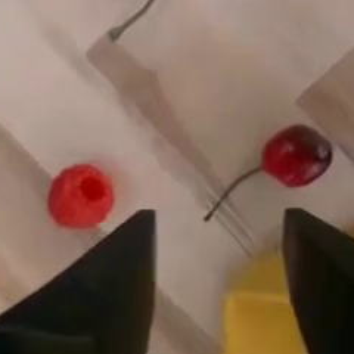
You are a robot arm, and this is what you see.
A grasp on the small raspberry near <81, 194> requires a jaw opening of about twenty-three millimetres.
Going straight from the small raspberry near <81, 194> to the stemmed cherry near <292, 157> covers seventy-two millimetres.
